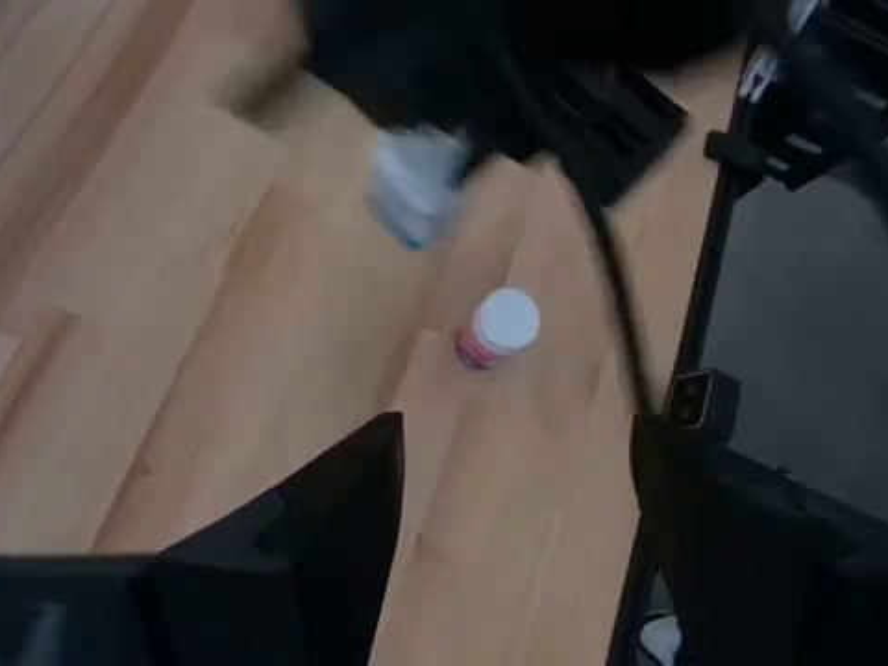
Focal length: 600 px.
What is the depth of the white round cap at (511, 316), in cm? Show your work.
Actual size ≈ 4.0 cm
Opposite edges: (485, 343), (530, 298)
Size in the image = √((530 - 485)² + (343 - 298)²) = 64 px
Depth = focal length · actual size / size in the image = 600 · 4.0 / 64 = 37.5 cm
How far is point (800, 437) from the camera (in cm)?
153.9
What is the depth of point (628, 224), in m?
0.499
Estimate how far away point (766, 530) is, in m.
0.067
